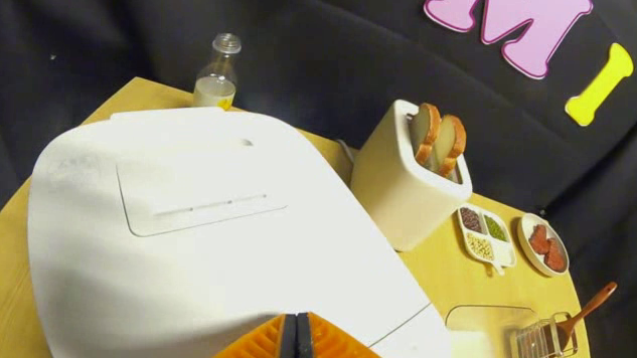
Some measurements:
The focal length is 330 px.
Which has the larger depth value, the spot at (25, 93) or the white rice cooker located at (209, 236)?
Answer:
The spot at (25, 93) is the more distant one.
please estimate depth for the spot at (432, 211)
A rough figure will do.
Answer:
It's about 42 cm away.
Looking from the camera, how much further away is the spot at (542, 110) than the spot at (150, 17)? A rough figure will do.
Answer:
Approximately 21 cm.
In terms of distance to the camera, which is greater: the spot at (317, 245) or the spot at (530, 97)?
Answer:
It's the spot at (530, 97).
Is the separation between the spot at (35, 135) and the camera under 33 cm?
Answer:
no
